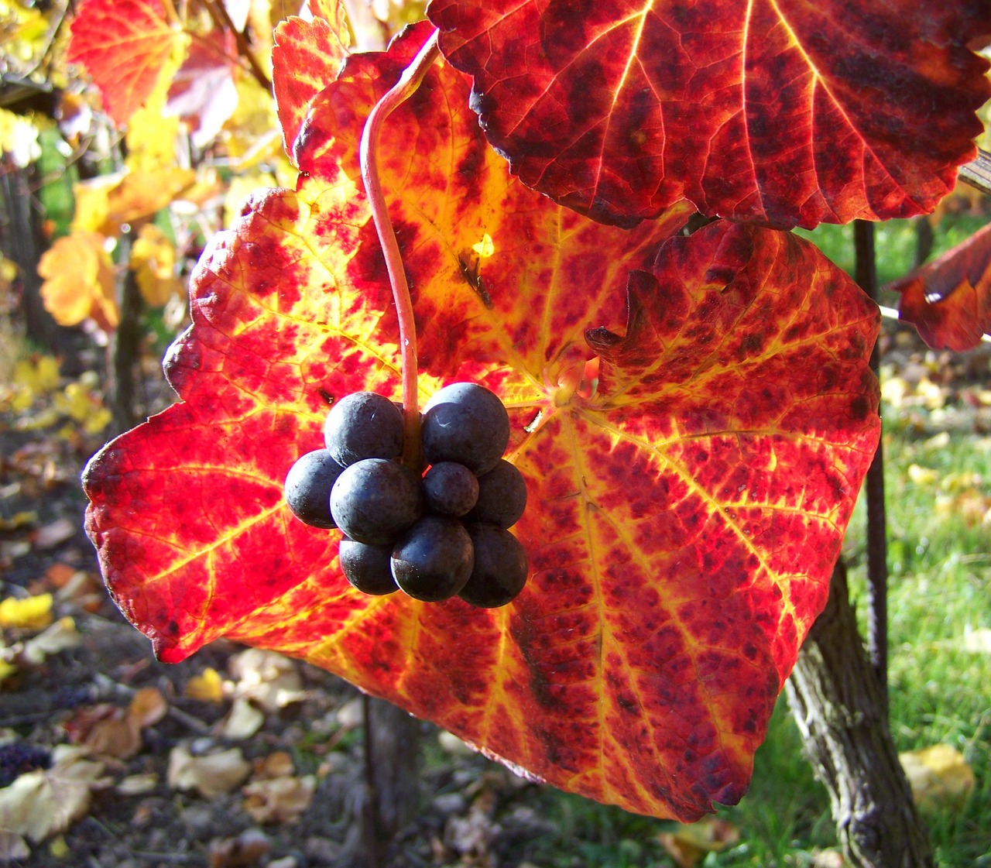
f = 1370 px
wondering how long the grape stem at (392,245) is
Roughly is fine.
It comes to about 6 centimeters.
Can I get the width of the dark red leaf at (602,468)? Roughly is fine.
I'd say 12 centimeters.
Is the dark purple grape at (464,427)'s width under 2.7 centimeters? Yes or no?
yes
